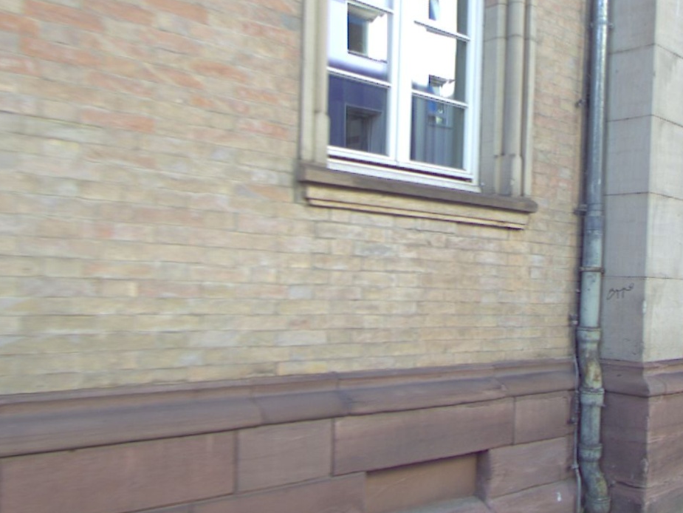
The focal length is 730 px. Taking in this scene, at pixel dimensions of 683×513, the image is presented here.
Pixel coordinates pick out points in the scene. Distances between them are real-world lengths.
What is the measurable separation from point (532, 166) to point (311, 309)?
1.67 metres

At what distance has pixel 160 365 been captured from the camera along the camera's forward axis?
2.81m

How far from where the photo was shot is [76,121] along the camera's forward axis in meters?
2.65

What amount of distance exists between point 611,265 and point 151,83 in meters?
2.89

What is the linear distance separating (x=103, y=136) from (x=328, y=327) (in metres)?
1.22

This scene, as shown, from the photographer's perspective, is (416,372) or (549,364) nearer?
(416,372)

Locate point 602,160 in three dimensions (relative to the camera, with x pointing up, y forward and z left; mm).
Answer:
(548, 4351, -1561)

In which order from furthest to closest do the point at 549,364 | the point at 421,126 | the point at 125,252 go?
the point at 421,126 > the point at 549,364 > the point at 125,252

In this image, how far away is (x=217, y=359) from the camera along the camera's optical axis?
116 inches

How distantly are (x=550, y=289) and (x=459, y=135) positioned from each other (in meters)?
1.02

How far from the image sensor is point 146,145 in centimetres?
280

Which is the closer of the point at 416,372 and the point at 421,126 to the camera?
the point at 416,372

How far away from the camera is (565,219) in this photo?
4352mm

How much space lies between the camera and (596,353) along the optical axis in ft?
14.0

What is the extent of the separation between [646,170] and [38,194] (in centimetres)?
328

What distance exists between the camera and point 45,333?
8.46 feet

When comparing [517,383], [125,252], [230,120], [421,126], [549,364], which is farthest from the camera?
[421,126]

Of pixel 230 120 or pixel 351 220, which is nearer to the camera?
pixel 230 120

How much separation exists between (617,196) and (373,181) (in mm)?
1819

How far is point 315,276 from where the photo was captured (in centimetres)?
326

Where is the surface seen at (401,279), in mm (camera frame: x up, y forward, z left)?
(-107, 3566, -295)

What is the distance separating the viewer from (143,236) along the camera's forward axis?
2.79 metres

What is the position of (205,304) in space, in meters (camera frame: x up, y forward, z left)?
(-0.19, 2.95, 0.54)
